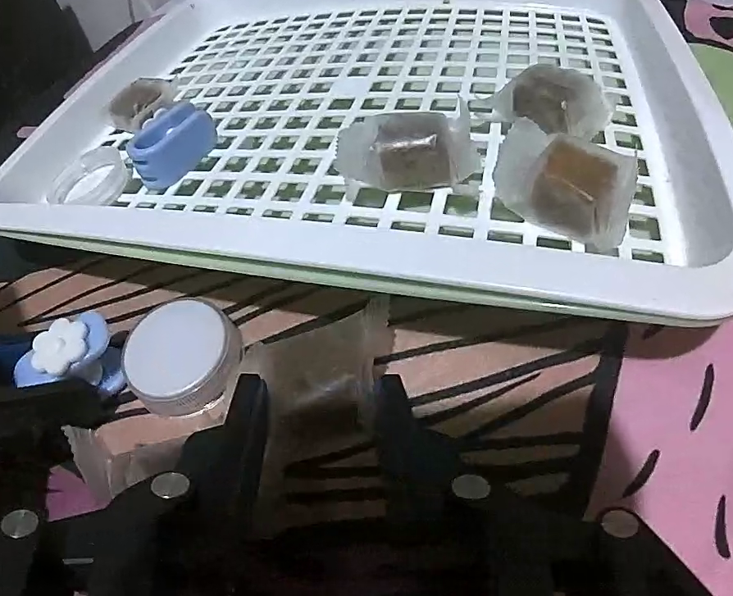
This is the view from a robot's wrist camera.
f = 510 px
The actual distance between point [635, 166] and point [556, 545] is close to 4.8 in.
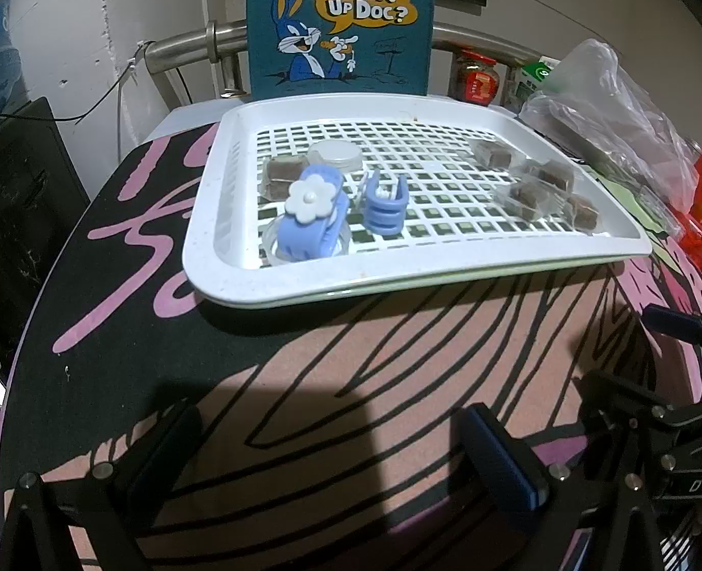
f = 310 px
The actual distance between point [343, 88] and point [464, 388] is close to 16.6 in.
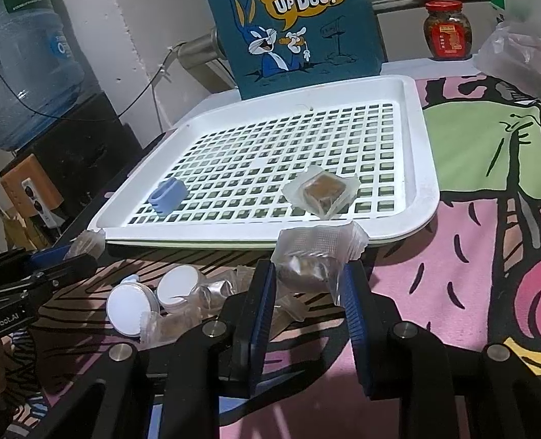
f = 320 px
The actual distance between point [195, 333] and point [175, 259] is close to 7.4 in.
